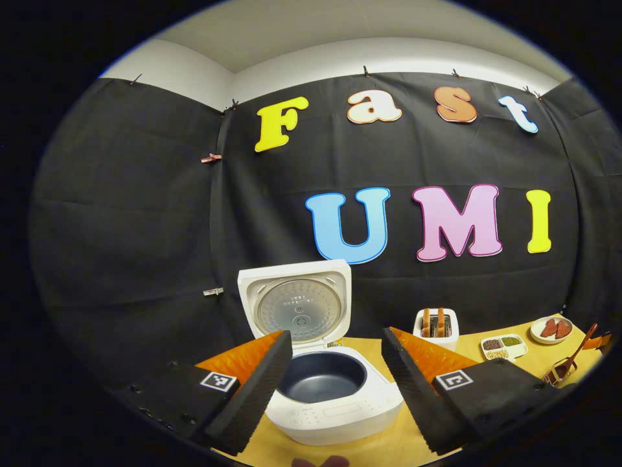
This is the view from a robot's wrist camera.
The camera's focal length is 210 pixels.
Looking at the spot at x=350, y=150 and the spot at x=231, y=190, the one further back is the spot at x=231, y=190.
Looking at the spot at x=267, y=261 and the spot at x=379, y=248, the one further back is the spot at x=267, y=261.
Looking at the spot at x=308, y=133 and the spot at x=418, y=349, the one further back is the spot at x=308, y=133.
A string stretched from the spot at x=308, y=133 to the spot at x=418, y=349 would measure 96 centimetres.
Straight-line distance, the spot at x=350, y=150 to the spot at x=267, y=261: 65 centimetres.
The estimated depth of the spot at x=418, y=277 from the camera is 69 centimetres.
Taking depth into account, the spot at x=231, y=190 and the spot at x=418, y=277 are 95 centimetres apart.
